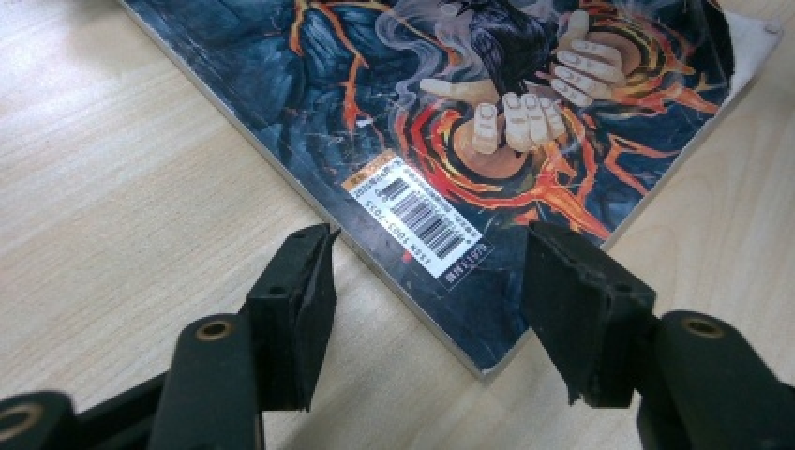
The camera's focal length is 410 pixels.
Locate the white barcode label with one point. [426, 224]
